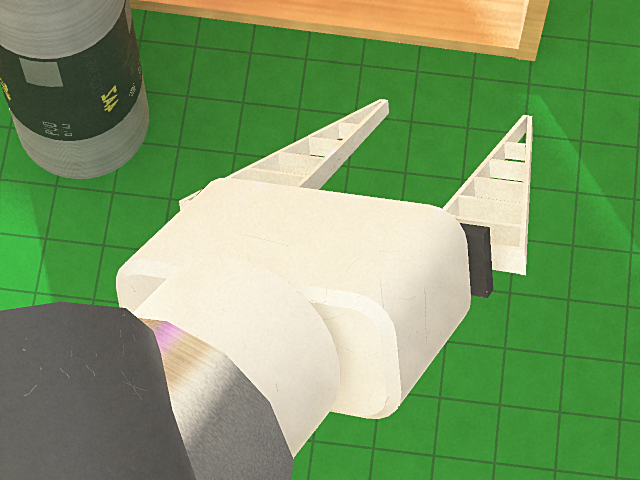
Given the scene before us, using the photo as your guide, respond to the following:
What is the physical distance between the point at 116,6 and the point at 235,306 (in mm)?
251

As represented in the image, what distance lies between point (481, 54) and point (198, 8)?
0.432 feet

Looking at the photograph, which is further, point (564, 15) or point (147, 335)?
point (564, 15)

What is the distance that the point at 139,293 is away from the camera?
550mm

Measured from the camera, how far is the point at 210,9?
85.4 centimetres

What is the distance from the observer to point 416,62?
85.3cm

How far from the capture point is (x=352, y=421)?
2.589 feet

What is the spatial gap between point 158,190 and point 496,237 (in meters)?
0.28

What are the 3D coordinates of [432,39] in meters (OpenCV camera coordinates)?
(0.051, -0.092, 0.850)

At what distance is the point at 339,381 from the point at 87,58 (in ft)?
0.83

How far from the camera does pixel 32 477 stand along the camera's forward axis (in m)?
0.41

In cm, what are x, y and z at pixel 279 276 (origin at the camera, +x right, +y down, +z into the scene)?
(-1.2, 1.0, 53.0)

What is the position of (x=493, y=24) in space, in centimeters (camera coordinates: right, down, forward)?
(7.9, -9.9, 85.1)

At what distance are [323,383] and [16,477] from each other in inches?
5.03

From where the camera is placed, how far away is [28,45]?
0.71m

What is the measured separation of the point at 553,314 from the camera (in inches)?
31.80

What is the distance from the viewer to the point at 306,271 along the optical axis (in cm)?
53.1

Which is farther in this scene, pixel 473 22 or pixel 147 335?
pixel 473 22

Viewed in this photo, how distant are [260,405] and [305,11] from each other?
405 millimetres

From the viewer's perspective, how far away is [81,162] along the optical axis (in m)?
0.81
